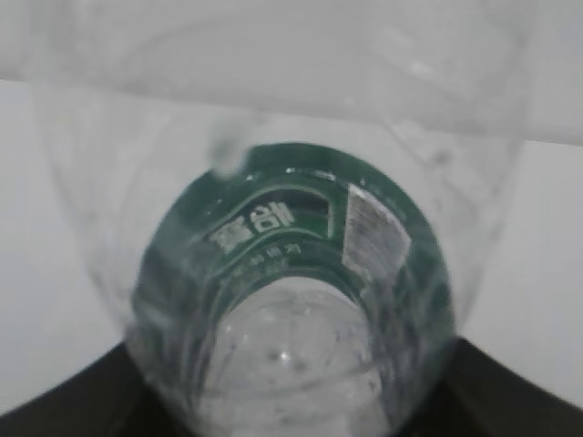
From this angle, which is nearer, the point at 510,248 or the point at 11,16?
the point at 510,248

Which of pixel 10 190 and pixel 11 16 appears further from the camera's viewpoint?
pixel 11 16

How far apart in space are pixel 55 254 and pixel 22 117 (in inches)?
6.21

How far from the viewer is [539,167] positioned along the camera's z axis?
0.290 meters

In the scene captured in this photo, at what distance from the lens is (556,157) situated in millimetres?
303

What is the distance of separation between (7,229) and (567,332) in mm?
254

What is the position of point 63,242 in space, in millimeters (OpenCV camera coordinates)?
(-109, 19, 214)

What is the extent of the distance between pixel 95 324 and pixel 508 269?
0.182 m

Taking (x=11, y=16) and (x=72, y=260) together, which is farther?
(x=11, y=16)

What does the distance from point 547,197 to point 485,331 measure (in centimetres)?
12.1

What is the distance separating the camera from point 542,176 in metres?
0.282

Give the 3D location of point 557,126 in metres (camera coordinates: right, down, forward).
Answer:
(0.205, -0.059, 0.350)

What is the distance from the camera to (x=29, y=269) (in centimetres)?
19.7

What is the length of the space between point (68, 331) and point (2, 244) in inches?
2.70

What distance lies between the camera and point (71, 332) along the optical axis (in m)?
0.171

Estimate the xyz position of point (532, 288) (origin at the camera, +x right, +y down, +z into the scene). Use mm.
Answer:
(107, 39, 202)

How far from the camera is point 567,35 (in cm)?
32.0

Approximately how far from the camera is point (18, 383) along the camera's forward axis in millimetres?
152

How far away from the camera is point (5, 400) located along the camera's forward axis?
147 mm

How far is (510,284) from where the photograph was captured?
0.203 meters
